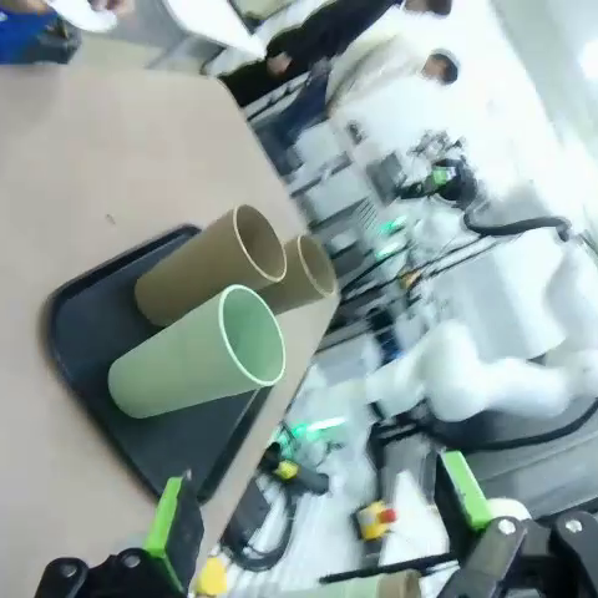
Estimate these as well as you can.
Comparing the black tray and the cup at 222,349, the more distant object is the black tray.
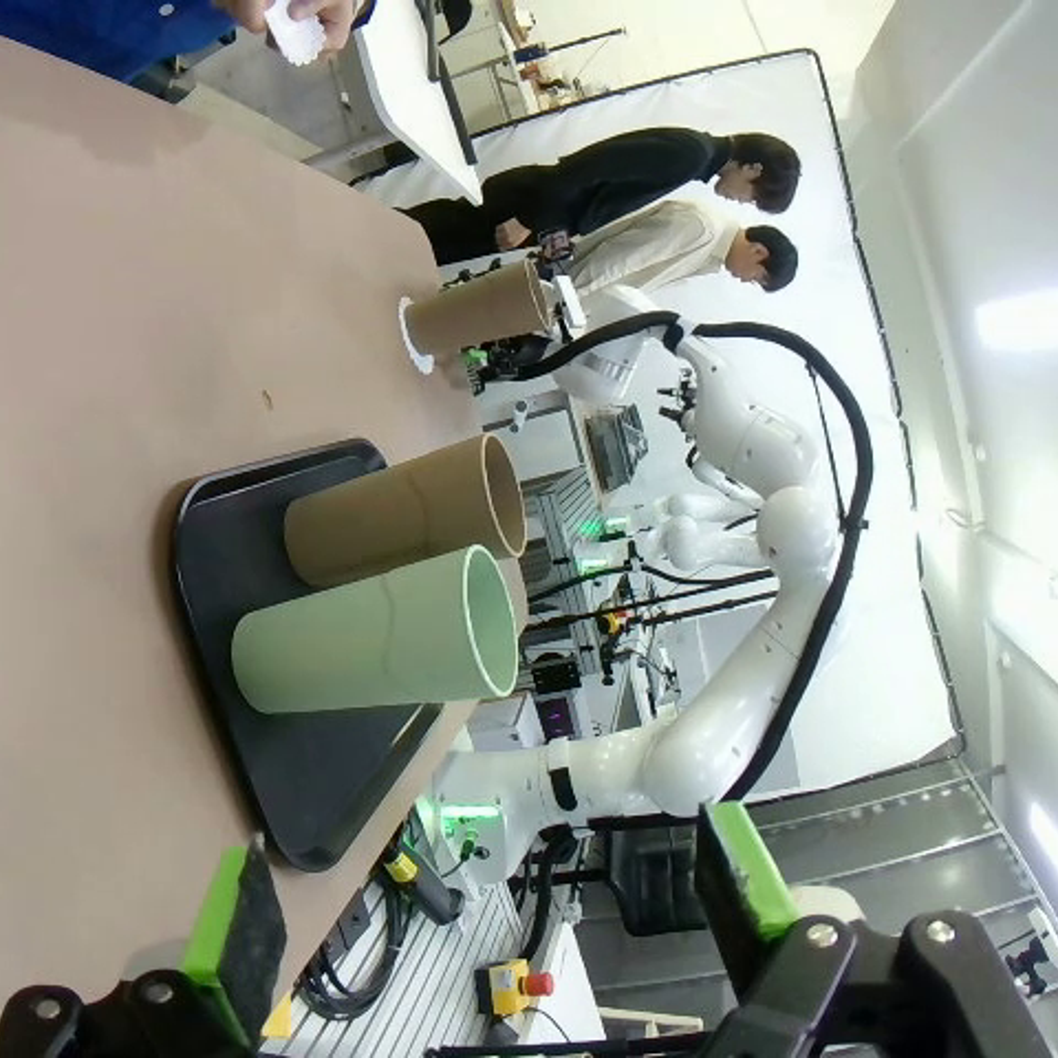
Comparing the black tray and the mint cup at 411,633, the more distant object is the black tray.
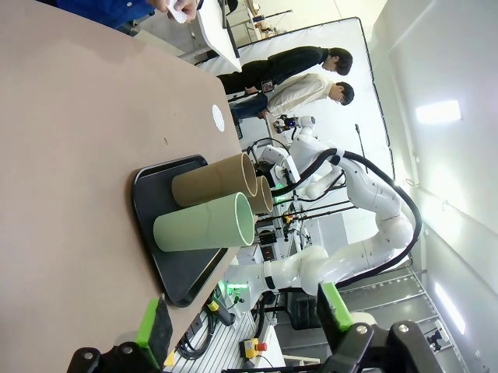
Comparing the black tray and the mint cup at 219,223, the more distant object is the black tray.
